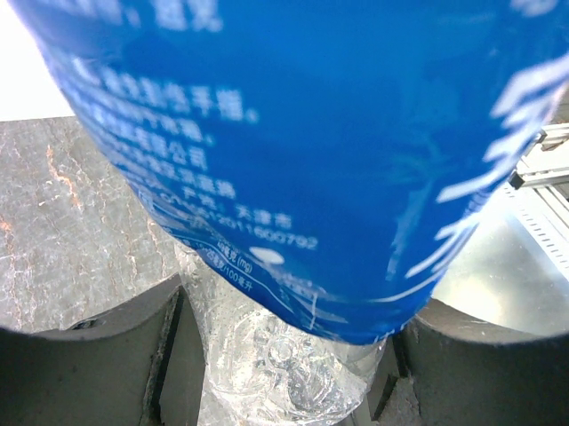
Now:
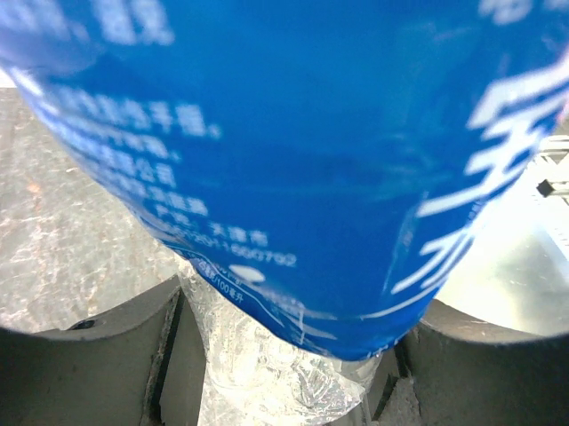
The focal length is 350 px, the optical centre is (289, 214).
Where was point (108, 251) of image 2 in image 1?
[85, 282]
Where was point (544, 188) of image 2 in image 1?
[515, 180]
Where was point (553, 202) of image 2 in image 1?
[525, 194]
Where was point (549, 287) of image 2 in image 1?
[527, 277]
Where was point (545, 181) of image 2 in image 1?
[515, 173]
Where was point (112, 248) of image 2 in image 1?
[90, 278]
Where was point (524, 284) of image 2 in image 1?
[502, 277]
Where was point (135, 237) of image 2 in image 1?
[113, 265]
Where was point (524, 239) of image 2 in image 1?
[499, 232]
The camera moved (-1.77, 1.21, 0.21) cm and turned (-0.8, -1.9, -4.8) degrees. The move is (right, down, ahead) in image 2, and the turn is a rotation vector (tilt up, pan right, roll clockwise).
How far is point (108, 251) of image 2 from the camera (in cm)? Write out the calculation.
Match in image 1: (85, 282)
Lens distortion: small
Without the rotation = (85, 282) rotated by (0.8, 1.9, 4.8) degrees = (96, 259)
Parallax in x = 96 - 108 = -12 px
Pixels from centre = 96 - 289 = -193 px
Depth = (focal length * move right - pixels from centre * move ahead) / parallax = (350 * (-1.77) - (-193) * 0.21) / (-12) = (-619.5 - (-40.53)) / (-12) = -578.97 / (-12) = 48.2 cm
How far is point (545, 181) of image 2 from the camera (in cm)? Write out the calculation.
Match in image 1: (515, 173)
Lens distortion: small
Without the rotation = (515, 173) rotated by (0.8, 1.9, 4.8) degrees = (535, 187)
Parallax in x = 535 - 545 = -10 px
Pixels from centre = 535 - 289 = 246 px
Depth = (focal length * move right - pixels from centre * move ahead) / parallax = (350 * (-1.77) - 246 * 0.21) / (-10) = (-619.5 - 51.66) / (-10) = -671.16 / (-10) = 67.1 cm
